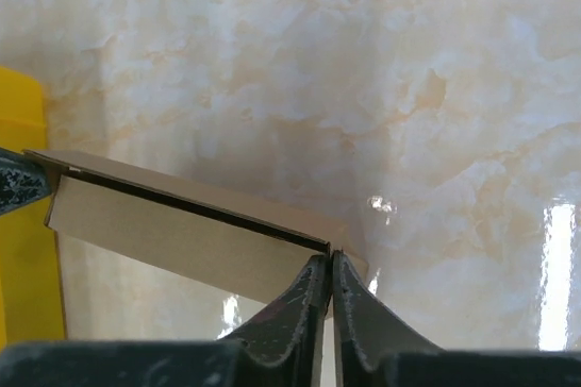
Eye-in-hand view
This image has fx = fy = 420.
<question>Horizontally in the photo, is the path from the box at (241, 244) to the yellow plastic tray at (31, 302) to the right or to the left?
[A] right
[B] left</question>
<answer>[B]</answer>
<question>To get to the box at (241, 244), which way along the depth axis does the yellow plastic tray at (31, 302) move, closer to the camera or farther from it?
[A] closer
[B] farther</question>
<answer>[A]</answer>
